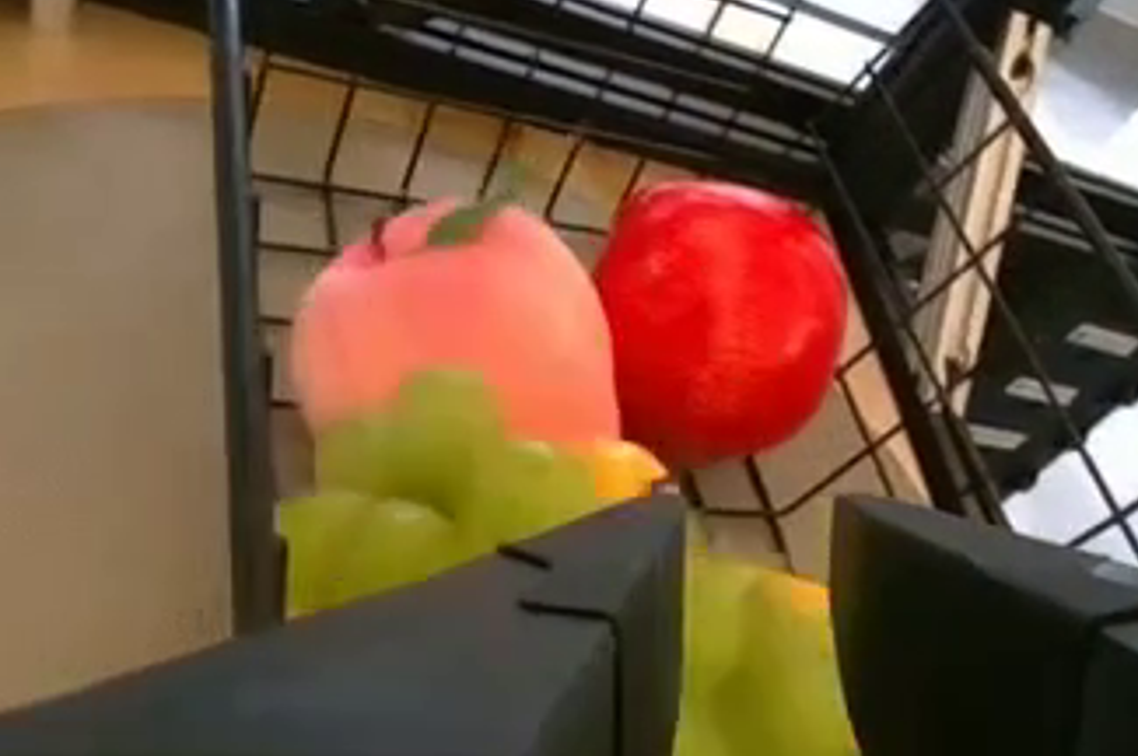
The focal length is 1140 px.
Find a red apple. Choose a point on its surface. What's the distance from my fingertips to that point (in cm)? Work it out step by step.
Where the fingertips would meet: pixel (766, 551), depth ≈ 11.0 cm
Red apple: pixel (716, 267), depth ≈ 30.3 cm
Ahead = object depth - fingertip depth = 30.3 - 11.0 = 19.3 cm
Right of the fingertips ≈ 0.5 cm
Down from the fingertips ≈ -4.2 cm
Distance = √(ahead² + right² + down²) = √(19.3² + 0.5² + (-4.2)²) = 19.8 cm
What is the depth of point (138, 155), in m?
0.339
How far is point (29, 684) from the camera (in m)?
0.231
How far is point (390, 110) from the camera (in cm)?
40.8
